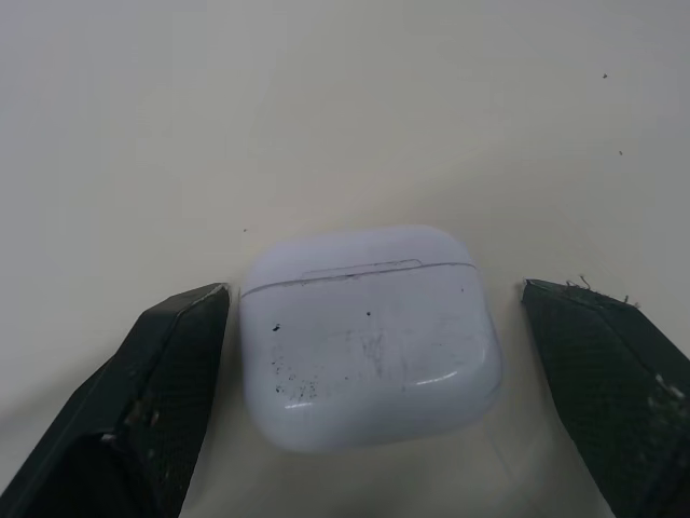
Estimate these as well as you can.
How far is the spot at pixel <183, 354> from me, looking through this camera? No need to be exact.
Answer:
approx. 0.07m
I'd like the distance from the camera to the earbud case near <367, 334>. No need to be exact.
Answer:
approx. 0.08m
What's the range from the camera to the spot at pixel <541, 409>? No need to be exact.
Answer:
approx. 0.09m
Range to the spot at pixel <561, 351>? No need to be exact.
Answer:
approx. 0.08m
